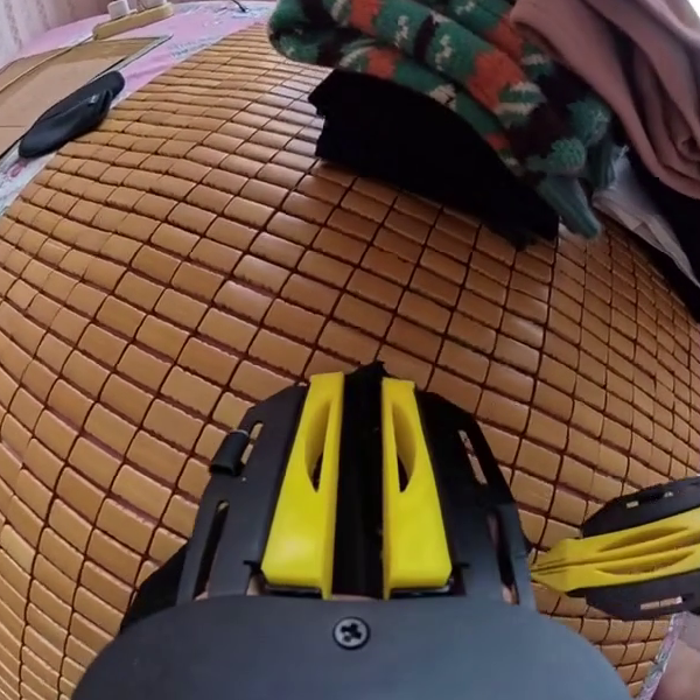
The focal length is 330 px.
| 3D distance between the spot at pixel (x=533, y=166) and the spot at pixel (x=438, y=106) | 9 centimeters. |
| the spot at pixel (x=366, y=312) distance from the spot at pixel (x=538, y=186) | 19 centimeters. |
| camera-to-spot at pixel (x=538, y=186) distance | 25 centimeters. |
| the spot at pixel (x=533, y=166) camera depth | 21 centimeters. |
